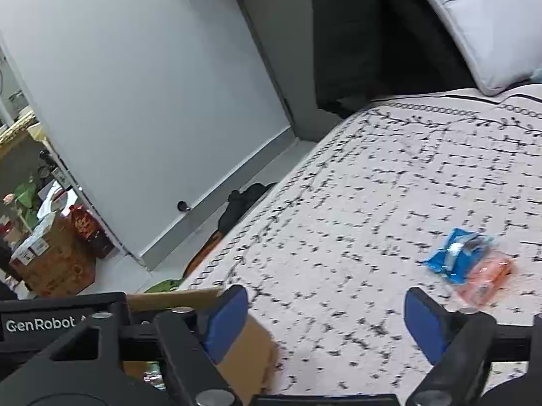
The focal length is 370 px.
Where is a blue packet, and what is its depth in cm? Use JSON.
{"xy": [464, 249], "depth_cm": 31.6}
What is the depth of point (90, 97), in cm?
106.9
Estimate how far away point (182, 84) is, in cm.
131.2
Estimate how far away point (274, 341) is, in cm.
34.7
